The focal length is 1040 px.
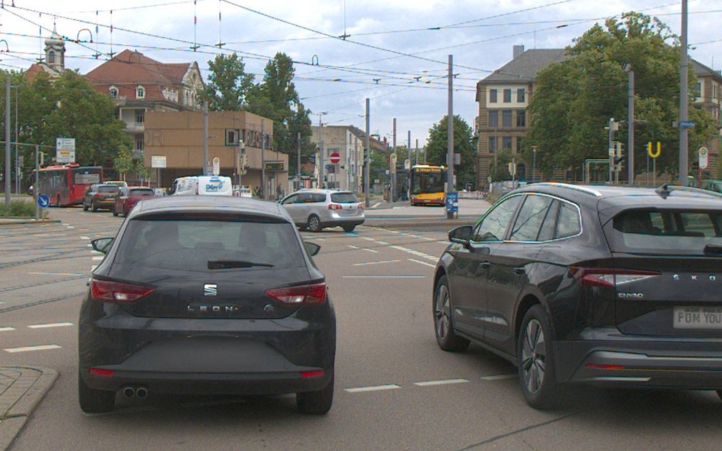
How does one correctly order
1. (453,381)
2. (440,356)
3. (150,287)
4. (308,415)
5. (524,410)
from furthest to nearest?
(440,356) → (453,381) → (524,410) → (308,415) → (150,287)

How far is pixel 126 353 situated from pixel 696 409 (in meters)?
4.21

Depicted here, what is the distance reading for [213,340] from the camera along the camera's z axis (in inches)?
244

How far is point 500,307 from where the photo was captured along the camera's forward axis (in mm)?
8963

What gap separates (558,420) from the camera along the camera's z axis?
23.7 feet

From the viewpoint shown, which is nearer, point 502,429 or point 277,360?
point 277,360

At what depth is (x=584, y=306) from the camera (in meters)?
6.79

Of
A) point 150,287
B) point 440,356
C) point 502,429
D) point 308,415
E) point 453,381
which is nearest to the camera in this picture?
point 150,287

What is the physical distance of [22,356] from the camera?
30.5 ft

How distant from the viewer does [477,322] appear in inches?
366

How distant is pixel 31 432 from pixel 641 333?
12.5 ft

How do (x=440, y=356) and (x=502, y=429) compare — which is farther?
(x=440, y=356)

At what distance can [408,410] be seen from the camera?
743cm

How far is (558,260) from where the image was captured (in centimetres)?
757

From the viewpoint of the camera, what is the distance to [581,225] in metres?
7.58

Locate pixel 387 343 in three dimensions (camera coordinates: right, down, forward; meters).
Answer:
(0.26, 1.15, 10.70)

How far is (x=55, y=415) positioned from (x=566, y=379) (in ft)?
11.2

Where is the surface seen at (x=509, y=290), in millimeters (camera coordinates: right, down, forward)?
(1179, 487, 8425)

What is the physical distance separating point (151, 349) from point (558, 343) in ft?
9.88

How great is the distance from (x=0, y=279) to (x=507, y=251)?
11.4 meters

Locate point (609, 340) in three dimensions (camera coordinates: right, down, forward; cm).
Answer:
(156, 69, 672)

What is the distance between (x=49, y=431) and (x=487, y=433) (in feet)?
9.16

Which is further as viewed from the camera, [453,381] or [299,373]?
[453,381]
